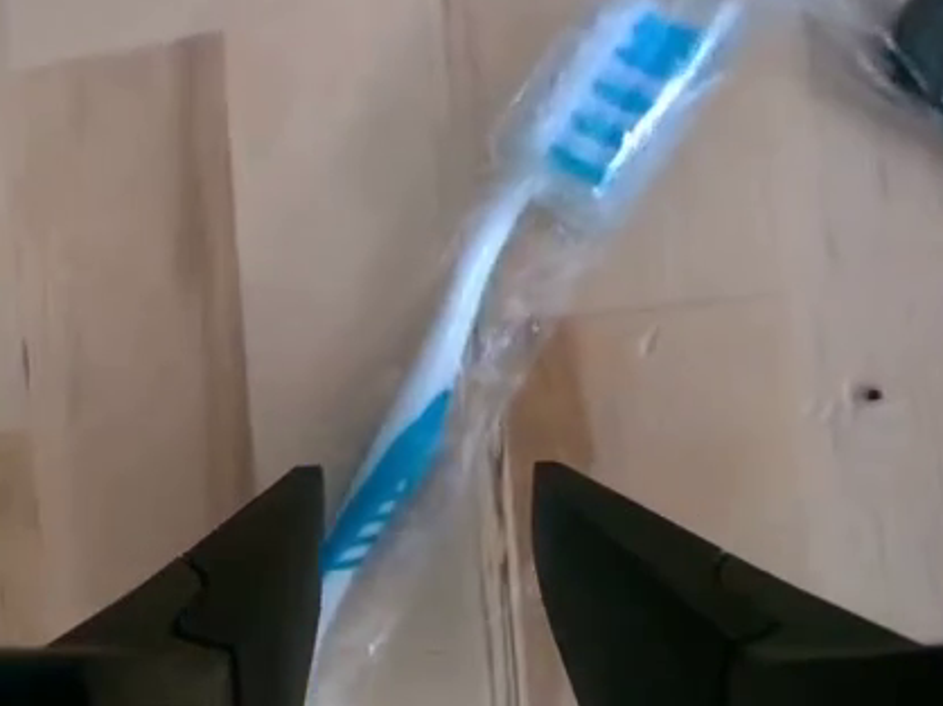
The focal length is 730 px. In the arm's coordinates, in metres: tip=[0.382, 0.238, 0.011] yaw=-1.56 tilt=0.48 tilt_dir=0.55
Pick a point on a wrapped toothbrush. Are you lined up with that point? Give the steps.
Wrapped toothbrush: pixel (538, 296)
Going straight down, the gripper lands at: (451, 476)
Gap right in the picture ≈ 0.014 m
Gap up in the picture ≈ 0.031 m
Picture right, in the arm's axes = (cos(yaw), sin(yaw)) = (cos(-1.56), sin(-1.56)) = (0.011, -1.000)
Picture up, in the arm's axes = (-sin(yaw), cos(yaw)) = (1.000, 0.011)
Move = gap right × picture right + gap up × picture up = 0.014 × (0.011, -1.000) + 0.031 × (1.000, 0.011) = (0.031, -0.014) m
New position = tip + move = (0.382, 0.238) + (0.031, -0.014) = (0.413, 0.224) m
Length of the move = √(0.031² + (-0.014)²) = 0.034 m
Lined up (within 0.02 m)? 0.034 ≥ 0.02, so no
